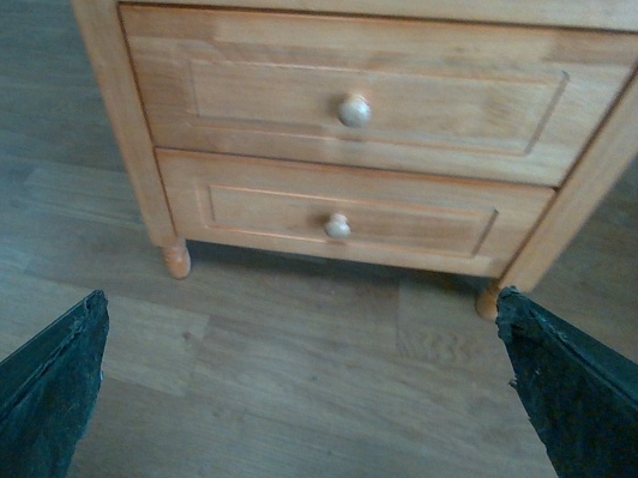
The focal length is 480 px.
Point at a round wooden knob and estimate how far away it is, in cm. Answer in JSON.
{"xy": [354, 112], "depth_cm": 37.4}
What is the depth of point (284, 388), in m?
0.567
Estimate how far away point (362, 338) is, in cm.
60.3
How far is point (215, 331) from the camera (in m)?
0.618
